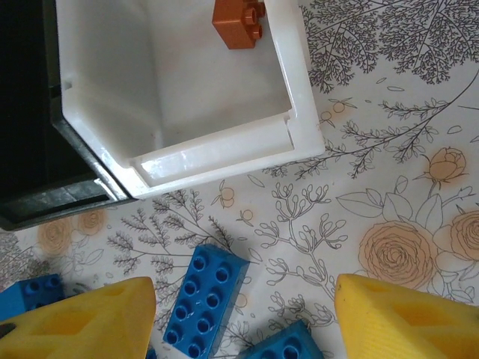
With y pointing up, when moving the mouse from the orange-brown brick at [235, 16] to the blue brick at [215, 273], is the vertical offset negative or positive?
Negative
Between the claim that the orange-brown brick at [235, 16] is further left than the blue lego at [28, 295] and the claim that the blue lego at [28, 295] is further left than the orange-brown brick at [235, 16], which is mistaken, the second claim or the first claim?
The first claim
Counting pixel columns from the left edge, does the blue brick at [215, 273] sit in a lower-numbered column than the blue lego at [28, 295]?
No
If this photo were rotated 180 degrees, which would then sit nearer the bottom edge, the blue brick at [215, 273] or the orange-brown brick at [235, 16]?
The orange-brown brick
